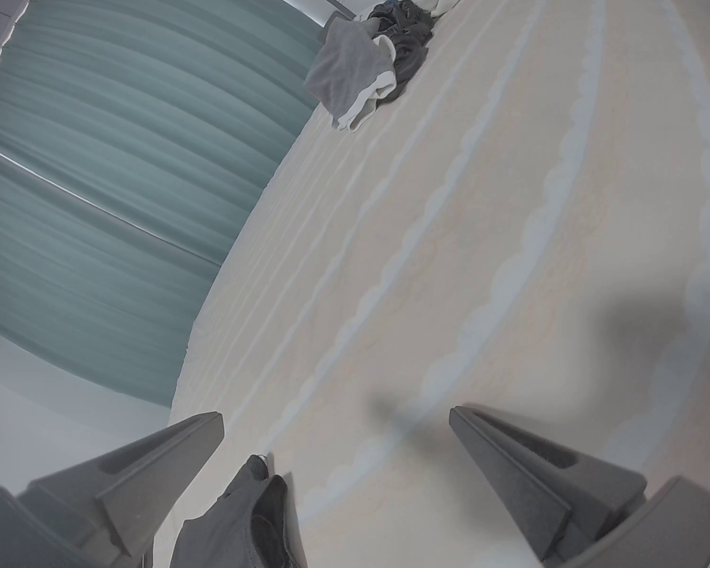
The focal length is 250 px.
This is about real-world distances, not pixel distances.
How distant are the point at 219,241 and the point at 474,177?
166.4 cm

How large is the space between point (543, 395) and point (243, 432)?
0.28 m

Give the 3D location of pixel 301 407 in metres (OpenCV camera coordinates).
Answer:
(-0.041, 0.097, 0.176)

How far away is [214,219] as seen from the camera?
1.41 meters

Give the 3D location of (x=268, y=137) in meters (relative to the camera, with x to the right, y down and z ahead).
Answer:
(-0.511, -0.904, 1.326)

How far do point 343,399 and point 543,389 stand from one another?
113 mm

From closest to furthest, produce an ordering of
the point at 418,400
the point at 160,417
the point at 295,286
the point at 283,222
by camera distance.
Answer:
1. the point at 418,400
2. the point at 295,286
3. the point at 283,222
4. the point at 160,417

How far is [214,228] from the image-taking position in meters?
1.43

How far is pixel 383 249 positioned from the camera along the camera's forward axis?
0.19 m

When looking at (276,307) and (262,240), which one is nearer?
(276,307)

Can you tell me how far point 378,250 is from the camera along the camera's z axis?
7.47 inches

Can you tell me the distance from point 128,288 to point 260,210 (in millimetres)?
1329

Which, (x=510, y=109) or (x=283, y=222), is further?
(x=283, y=222)

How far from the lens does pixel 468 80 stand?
187mm

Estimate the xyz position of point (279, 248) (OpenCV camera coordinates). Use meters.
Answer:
(-0.128, -0.061, 0.409)

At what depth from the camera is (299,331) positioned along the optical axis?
9.10 inches

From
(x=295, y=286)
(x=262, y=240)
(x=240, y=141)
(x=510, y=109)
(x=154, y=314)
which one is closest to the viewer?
(x=510, y=109)

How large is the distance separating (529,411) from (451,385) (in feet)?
0.12

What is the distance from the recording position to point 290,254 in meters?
0.35

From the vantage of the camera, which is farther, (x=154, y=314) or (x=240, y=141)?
(x=154, y=314)

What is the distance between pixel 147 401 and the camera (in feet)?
5.60

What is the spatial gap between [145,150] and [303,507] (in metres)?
1.78

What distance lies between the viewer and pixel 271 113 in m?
1.27
